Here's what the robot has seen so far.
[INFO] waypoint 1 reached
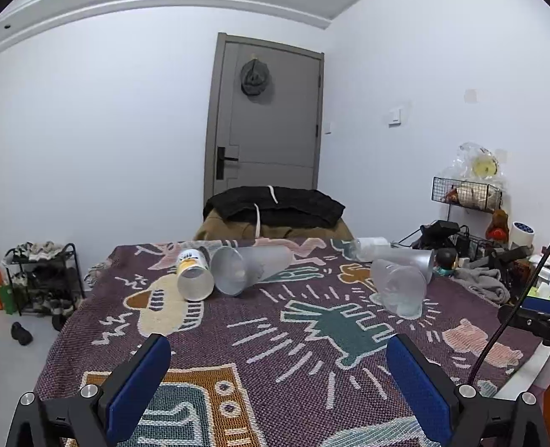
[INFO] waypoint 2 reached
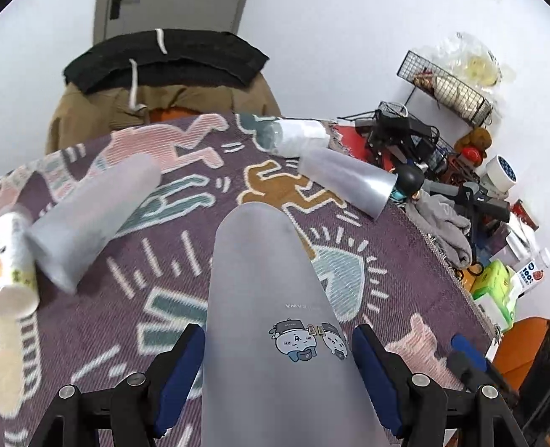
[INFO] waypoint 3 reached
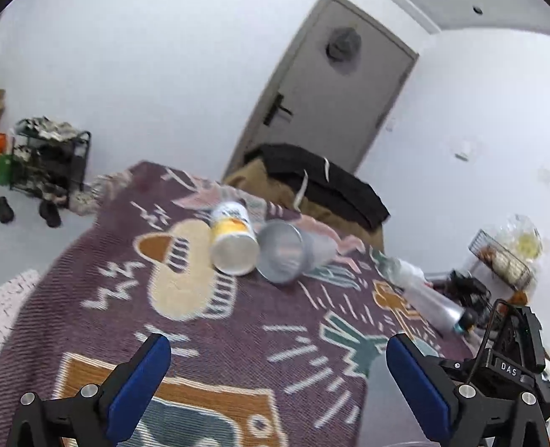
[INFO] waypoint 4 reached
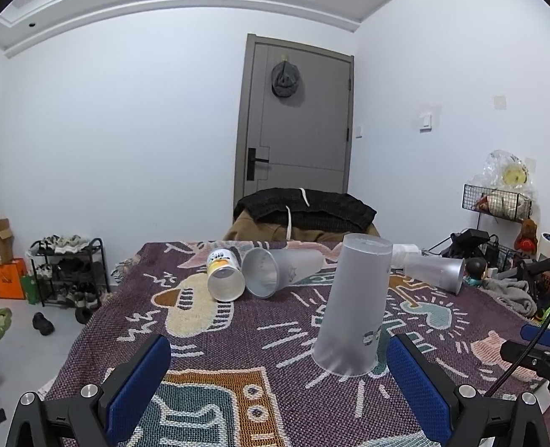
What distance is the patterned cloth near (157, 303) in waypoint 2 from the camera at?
0.23 m
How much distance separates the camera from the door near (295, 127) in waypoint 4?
1.85 m
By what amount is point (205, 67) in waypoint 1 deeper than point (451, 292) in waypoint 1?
1.14 m
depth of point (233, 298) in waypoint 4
0.42 m
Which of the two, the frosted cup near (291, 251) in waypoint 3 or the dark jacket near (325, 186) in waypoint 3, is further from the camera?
the dark jacket
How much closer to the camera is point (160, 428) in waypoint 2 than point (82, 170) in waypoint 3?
1.38 m
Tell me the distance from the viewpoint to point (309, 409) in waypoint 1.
0.20 m
